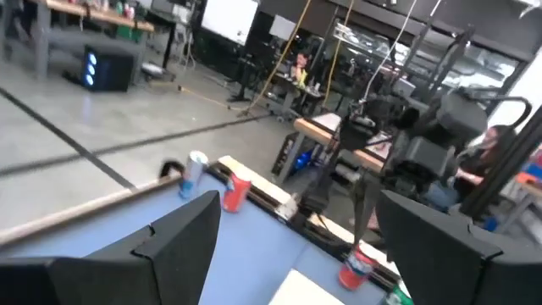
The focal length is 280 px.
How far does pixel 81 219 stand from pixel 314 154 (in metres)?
2.79

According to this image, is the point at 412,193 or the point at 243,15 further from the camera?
the point at 243,15

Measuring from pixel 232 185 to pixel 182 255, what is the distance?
0.74 metres

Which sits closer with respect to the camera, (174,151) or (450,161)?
(450,161)

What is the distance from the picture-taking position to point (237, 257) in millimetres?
669

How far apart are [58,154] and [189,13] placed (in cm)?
278.8

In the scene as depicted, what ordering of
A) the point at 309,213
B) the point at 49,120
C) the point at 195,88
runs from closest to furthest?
the point at 309,213
the point at 49,120
the point at 195,88

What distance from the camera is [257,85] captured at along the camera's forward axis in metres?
4.47

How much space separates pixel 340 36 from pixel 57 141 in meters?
3.34

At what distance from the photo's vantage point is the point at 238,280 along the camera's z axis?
61.0 centimetres

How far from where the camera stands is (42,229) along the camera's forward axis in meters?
0.54

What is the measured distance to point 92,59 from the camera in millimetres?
3114

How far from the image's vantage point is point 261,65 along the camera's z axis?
13.666 feet

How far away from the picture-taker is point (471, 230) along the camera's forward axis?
0.234 ft

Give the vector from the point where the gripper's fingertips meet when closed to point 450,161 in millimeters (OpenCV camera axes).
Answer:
(203, -12, 218)

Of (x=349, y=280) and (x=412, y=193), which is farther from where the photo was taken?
(x=349, y=280)

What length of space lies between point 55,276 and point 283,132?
14.115 feet

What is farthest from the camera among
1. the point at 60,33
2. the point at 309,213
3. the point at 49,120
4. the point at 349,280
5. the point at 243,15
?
the point at 243,15

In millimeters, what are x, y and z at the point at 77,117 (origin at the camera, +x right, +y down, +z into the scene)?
(-1924, -373, 2662)

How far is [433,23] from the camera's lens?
3187 millimetres

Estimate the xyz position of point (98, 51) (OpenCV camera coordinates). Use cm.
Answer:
(-200.0, -119.0, 310.1)

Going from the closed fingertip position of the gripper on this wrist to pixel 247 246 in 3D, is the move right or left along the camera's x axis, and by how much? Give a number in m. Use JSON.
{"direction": "left", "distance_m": 0.078}

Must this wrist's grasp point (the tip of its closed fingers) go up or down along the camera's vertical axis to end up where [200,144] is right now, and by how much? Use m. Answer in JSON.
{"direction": "up", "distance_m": 0.140}

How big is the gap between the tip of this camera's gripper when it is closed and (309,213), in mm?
808

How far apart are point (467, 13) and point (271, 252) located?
375.3cm

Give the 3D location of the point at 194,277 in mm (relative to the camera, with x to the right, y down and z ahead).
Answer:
(-24, 37, 82)

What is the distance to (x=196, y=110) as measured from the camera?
3.89m
